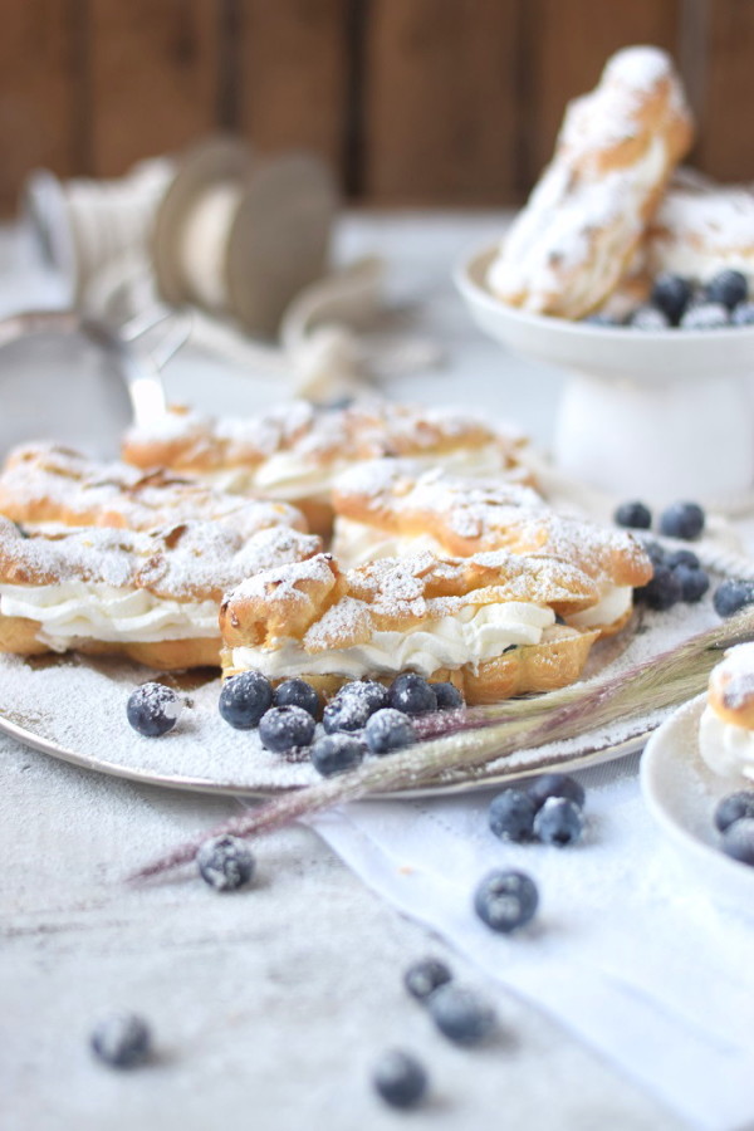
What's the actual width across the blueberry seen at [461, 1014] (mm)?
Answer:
Approximately 16mm
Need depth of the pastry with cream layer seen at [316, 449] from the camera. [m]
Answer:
Approximately 0.680m
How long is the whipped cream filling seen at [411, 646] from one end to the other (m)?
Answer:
Approximately 0.087m
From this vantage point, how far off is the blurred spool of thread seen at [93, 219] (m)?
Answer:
Approximately 0.999m
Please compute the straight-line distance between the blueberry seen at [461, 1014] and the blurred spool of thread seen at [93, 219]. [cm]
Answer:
Approximately 62.0cm
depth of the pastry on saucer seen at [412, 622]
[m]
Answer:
Approximately 0.563m
